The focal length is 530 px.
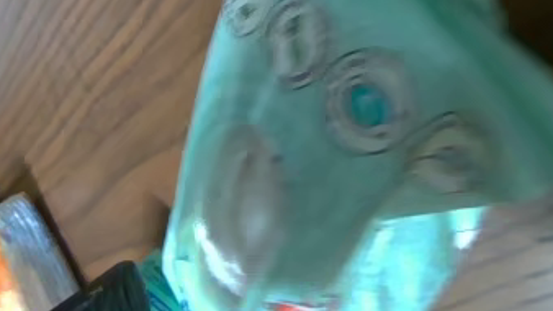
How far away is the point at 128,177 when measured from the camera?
0.637ft

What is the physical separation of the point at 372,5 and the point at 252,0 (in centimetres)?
2.3

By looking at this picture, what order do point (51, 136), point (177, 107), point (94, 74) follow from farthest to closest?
point (51, 136), point (94, 74), point (177, 107)

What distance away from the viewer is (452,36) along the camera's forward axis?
0.08 meters

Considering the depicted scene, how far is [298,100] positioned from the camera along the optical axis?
9.0 centimetres

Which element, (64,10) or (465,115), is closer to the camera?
(465,115)

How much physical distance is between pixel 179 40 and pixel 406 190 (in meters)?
0.09

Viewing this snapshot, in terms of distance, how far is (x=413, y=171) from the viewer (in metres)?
0.08

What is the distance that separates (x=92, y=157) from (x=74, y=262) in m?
0.06

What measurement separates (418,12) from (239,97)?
0.04m

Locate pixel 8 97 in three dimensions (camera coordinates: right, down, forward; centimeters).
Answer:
(-11.4, -2.6, 24.4)

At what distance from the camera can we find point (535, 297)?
0.10 meters

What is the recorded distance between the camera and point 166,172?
177 mm

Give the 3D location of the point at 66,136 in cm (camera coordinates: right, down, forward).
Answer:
(-8.0, -0.8, 21.7)

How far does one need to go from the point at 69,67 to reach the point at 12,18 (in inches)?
1.69

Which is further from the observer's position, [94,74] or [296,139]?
[94,74]

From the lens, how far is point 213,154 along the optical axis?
0.332 ft

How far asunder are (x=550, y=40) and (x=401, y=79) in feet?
0.10

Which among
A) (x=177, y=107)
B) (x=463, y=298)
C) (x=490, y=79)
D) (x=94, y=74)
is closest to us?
(x=490, y=79)

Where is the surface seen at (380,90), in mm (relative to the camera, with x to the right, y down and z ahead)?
(17, -10, 82)

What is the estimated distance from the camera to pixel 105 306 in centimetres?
8.3

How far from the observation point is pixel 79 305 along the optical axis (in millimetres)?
82

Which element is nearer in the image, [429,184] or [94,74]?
[429,184]
